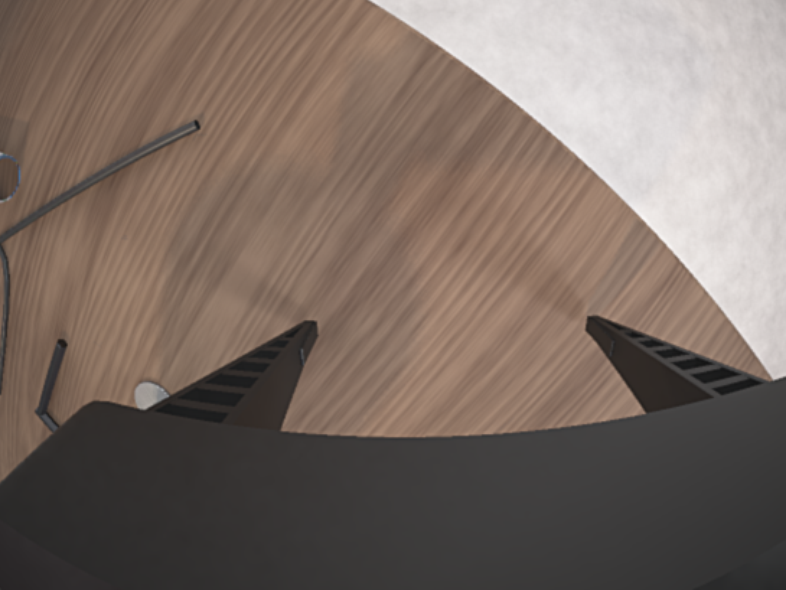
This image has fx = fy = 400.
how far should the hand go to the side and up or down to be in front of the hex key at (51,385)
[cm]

Left by 19.0 cm; down by 4.3 cm.

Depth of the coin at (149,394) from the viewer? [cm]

13.0 cm.

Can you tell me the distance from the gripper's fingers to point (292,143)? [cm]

7.7 cm.

